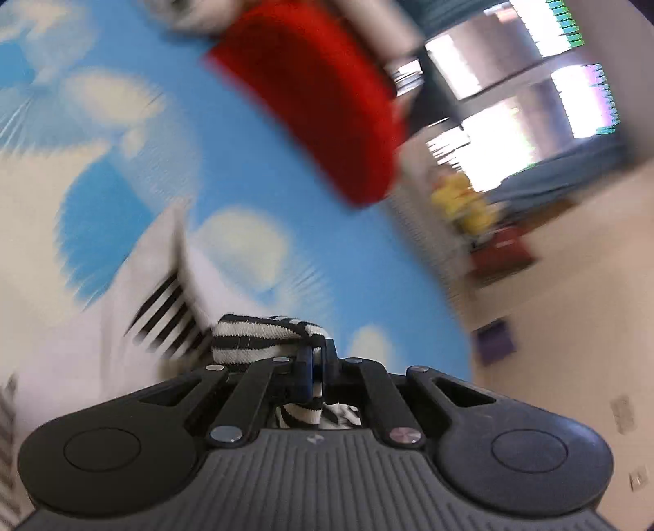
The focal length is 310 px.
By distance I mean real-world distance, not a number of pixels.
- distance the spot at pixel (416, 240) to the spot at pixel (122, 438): 127 cm.
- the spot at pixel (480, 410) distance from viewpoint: 6 cm.
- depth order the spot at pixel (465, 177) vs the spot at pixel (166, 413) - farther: The spot at pixel (465, 177).
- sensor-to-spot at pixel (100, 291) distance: 21 cm.
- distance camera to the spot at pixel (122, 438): 5 cm.
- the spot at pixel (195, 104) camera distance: 43 cm.
